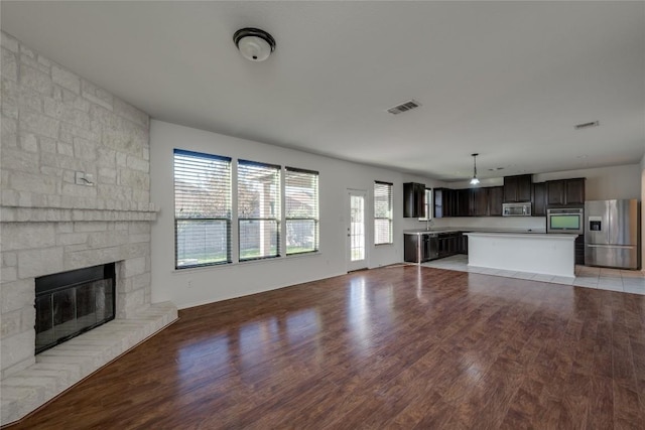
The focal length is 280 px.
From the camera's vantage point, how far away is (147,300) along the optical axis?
12.1 feet

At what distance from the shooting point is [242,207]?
15.5 feet

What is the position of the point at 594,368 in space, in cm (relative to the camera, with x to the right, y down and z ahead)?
(244, 137, 249)

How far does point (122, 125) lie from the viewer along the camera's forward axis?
3.28 meters

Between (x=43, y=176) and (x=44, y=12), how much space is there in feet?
4.23

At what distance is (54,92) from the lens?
2523 mm

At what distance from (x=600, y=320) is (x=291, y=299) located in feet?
13.8

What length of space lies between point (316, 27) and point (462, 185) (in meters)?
9.96

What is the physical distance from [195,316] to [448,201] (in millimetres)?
9129

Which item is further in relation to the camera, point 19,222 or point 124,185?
point 124,185

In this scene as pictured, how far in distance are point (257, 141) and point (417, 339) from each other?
3938mm

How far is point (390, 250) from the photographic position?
311 inches

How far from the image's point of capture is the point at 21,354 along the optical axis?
2207 millimetres

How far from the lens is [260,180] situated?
5027 millimetres

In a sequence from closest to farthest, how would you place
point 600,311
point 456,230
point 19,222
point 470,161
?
point 19,222 → point 600,311 → point 470,161 → point 456,230

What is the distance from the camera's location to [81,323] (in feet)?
9.67

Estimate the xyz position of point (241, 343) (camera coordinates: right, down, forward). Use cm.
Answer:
(-88, 140, 302)

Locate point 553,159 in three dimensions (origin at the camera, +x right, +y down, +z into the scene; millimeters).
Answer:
(5390, -1292, 6465)

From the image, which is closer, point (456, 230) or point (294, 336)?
point (294, 336)

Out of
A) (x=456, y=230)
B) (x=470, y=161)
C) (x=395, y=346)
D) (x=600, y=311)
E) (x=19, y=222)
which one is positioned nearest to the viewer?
(x=19, y=222)

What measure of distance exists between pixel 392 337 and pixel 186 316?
2738 mm

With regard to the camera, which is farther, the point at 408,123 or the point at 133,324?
the point at 408,123

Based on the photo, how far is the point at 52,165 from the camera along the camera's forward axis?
250 centimetres
